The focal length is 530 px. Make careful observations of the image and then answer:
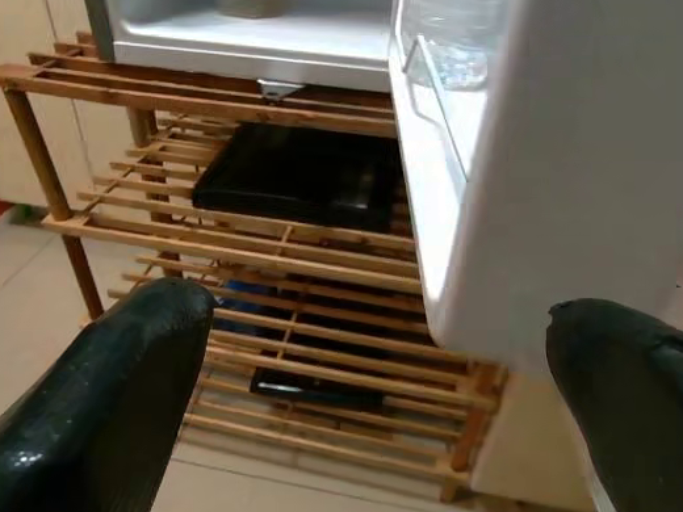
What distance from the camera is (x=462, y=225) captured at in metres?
0.16

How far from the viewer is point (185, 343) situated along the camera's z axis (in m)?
0.08

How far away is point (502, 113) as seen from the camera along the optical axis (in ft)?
0.45

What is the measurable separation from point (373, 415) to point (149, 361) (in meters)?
0.83

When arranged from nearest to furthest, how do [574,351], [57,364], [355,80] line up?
[57,364] < [574,351] < [355,80]

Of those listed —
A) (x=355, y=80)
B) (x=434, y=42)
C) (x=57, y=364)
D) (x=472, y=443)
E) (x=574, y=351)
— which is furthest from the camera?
(x=472, y=443)

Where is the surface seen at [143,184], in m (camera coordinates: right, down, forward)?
(-0.271, -0.098, 0.730)

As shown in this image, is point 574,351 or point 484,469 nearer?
point 574,351

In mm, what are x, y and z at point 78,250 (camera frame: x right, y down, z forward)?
(-345, -8, 695)

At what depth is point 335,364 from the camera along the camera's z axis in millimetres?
796

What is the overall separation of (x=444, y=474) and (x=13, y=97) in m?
0.76

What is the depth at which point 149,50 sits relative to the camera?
55.6 centimetres

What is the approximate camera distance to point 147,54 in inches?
21.96

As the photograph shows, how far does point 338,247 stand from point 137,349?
1.890 ft

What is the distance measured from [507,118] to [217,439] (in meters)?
0.83

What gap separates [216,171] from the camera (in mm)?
687

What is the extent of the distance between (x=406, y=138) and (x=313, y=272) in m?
0.30

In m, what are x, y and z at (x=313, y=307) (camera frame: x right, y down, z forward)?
(-0.042, 0.077, 0.793)

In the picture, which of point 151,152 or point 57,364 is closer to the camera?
point 57,364

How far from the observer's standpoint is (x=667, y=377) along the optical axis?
6.8 cm

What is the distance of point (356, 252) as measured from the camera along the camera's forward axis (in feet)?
2.10

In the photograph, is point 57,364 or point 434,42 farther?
point 434,42

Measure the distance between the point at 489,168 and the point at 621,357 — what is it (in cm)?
7.9
